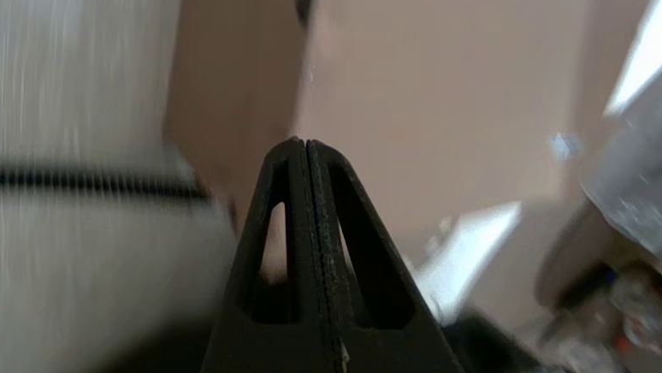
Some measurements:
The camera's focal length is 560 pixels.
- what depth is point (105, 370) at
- 21.0 in
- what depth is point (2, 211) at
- 15.8 in
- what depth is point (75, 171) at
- 16.5 in
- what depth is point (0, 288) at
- 17.1 in
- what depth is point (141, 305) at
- 20.9 in
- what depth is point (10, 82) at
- 14.5 in
